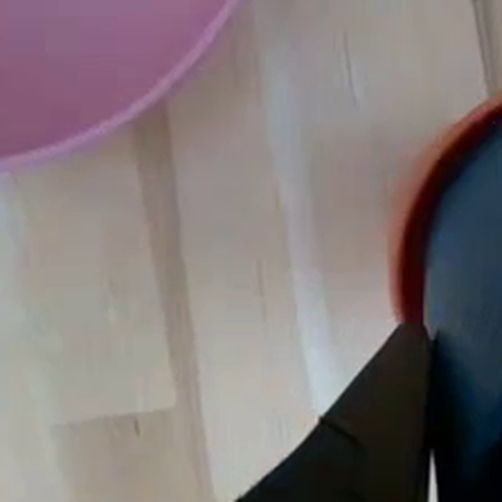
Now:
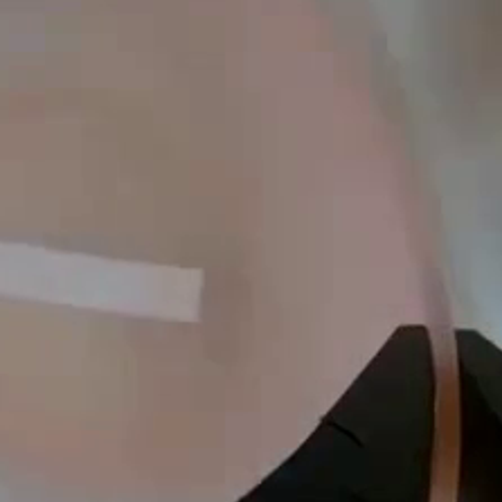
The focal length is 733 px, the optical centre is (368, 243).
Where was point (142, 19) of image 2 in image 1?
[145, 251]
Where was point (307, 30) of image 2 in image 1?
[250, 277]
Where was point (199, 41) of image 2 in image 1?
[179, 272]
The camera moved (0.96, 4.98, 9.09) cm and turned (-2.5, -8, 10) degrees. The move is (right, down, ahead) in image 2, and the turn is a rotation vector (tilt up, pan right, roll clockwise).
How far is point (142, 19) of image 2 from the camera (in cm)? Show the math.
Same point in image 1: (145, 251)
Lens distortion: small
Corrected for the turn = (145, 251) rotated by (2.5, 8, -10) degrees = (254, 248)
Parallax in y = 248 - 19 = 229 px
Pixels from centre = 248 - 243 = 5 px
Depth = (focal length * move down - pixels from centre * move ahead) / parallax = (733 * 4.98 - 5 * 9.09) / 229 = (3650.34 - 45.45) / 229 = 3604.89 / 229 = 15.7 cm
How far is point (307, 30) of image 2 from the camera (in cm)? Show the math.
Same point in image 1: (250, 277)
Lens distortion: small
Corrected for the turn = (250, 277) rotated by (2.5, 8, -10) degrees = (358, 256)
Parallax in y = 256 - 30 = 226 px
Pixels from centre = 256 - 243 = 13 px
Depth = (focal length * move down - pixels from centre * move ahead) / parallax = (733 * 4.98 - 13 * 9.09) / 226 = (3650.34 - 118.17) / 226 = 3532.17 / 226 = 15.6 cm
